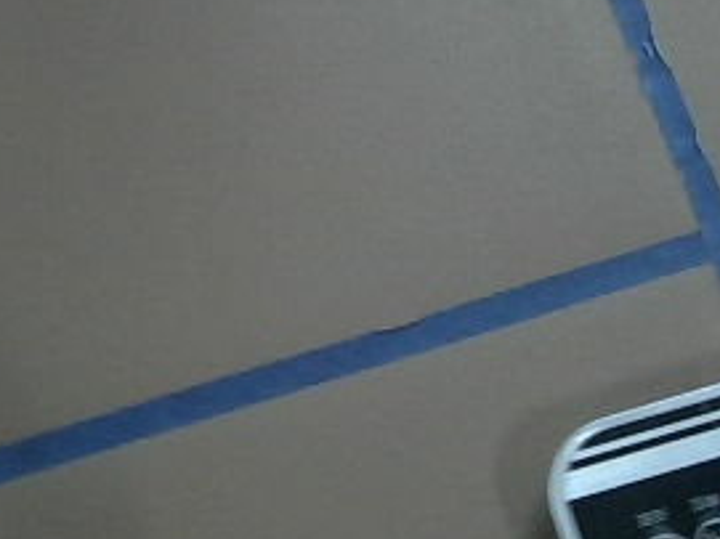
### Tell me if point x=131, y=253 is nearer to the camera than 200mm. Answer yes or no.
no

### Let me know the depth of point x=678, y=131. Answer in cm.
35.8cm

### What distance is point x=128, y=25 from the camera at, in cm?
36.7cm

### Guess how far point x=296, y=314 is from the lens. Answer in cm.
34.5cm

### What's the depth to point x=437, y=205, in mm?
353mm

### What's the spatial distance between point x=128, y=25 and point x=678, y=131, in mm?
162mm

